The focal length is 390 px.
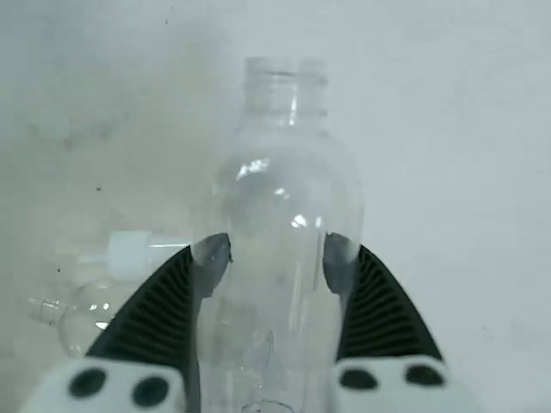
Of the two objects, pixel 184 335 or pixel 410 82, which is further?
pixel 410 82

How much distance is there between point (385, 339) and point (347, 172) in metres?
0.09

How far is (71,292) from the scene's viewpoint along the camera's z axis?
197 mm

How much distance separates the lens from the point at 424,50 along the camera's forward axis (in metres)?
0.14

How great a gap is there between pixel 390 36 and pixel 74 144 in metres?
0.13

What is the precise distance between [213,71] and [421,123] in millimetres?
83

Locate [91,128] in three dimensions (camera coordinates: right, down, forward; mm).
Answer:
(-79, -32, 161)

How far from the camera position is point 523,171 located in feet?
0.52

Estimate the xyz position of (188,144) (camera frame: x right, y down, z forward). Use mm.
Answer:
(-39, -26, 162)

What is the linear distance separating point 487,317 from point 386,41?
13.8 cm

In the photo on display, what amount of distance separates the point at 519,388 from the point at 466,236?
0.10 m

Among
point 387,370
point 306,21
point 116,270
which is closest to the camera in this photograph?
point 387,370

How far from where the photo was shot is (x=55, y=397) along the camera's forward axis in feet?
0.23

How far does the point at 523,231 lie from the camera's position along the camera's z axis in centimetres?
17.0

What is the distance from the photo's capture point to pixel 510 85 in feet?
0.48

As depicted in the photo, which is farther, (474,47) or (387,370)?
(474,47)

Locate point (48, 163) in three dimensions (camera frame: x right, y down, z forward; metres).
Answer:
(-0.101, -0.019, 0.168)

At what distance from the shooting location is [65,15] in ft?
0.47

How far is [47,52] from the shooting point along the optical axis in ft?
0.49

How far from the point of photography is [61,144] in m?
0.16

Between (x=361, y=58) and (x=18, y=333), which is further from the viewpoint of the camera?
(x=18, y=333)

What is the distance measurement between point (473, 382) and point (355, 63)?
0.575 ft

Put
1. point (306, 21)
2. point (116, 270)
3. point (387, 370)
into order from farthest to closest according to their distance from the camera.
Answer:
point (116, 270) > point (306, 21) > point (387, 370)
